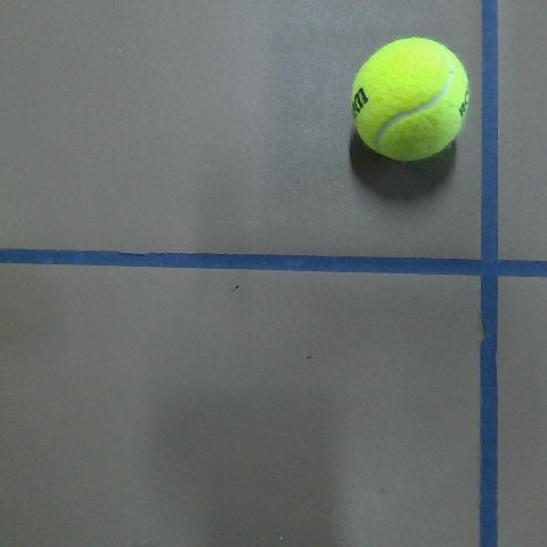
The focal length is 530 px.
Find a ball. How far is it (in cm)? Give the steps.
Position in the image: (409, 99)
Edges: (410, 38), (410, 160)
Apparent span = 160 - 38 = 122 px
Actual span ~ 6.6 cm
Depth = focal length * actual span / apparent span = 530 * 6.6 / 122 = 28.7 cm
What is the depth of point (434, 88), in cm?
27.8
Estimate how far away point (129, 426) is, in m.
0.346
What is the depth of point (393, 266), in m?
0.335
